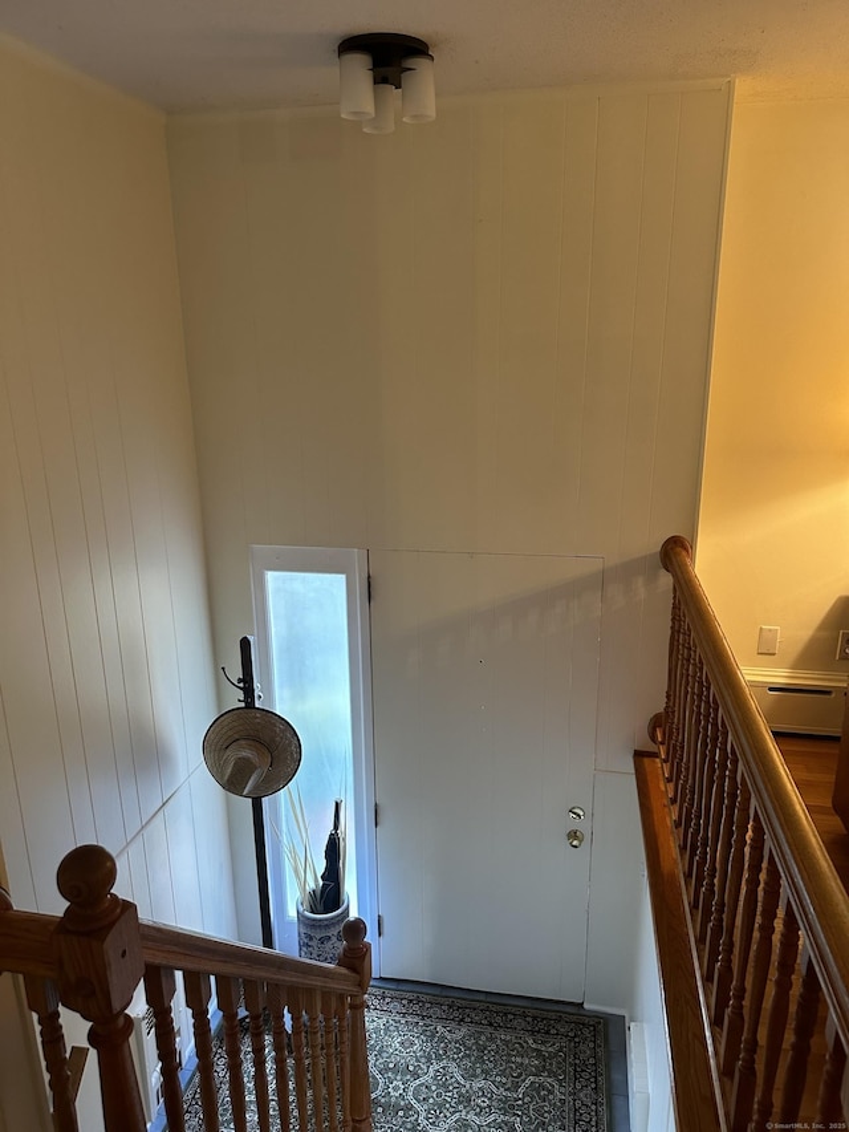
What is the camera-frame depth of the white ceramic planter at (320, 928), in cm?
322.7
